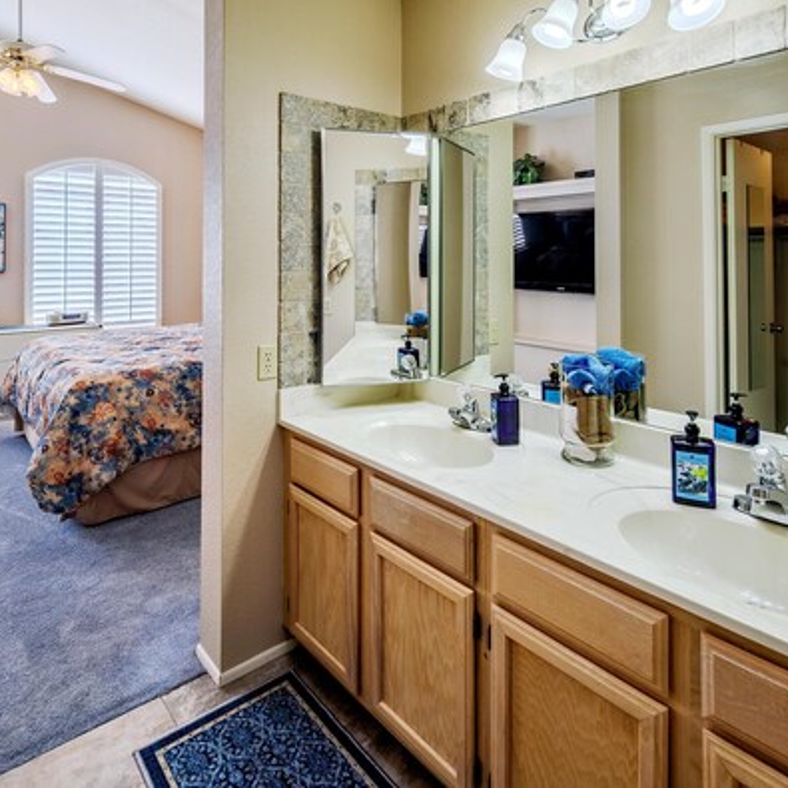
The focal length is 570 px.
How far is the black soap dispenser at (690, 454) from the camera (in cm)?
123.9
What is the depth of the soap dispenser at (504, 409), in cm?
172.3
